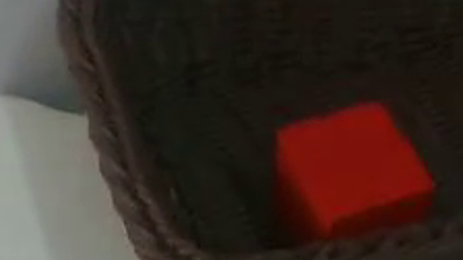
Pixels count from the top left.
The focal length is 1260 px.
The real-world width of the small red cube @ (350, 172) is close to 0.06 m.
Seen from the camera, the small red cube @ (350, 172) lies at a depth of 0.51 m.
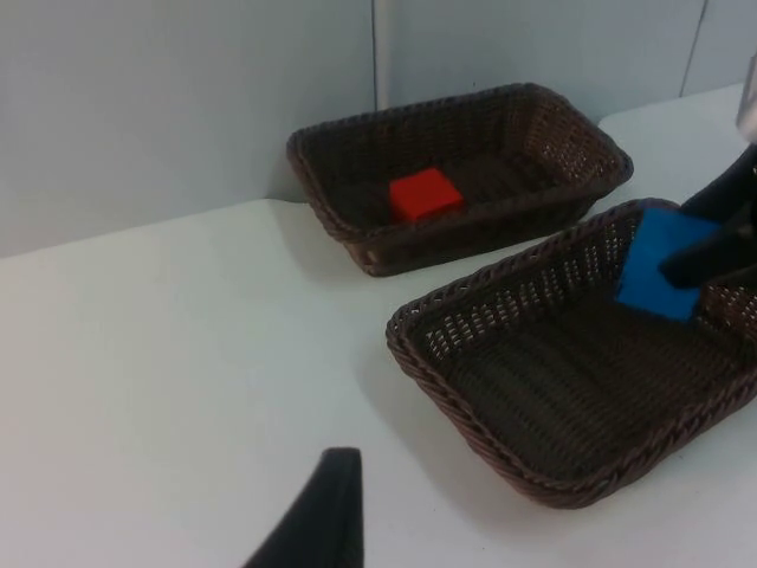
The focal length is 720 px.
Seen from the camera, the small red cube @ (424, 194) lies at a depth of 0.64 m.
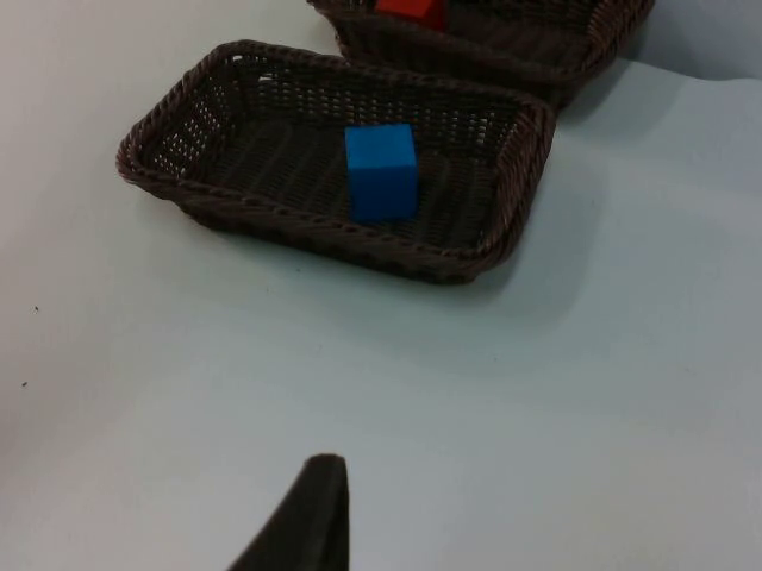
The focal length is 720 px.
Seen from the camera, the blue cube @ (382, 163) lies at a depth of 0.51 m.
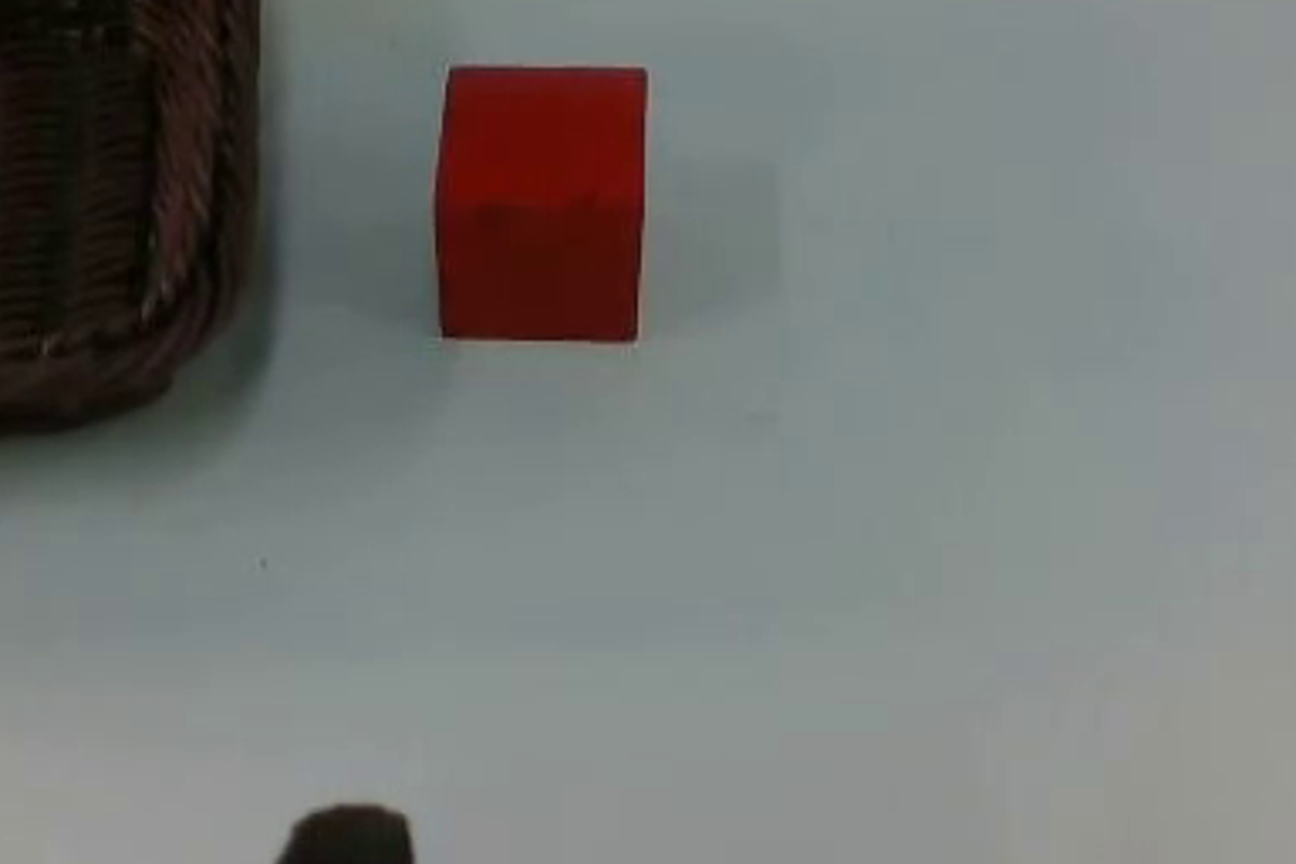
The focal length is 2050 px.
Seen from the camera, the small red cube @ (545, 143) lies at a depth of 0.48 m.
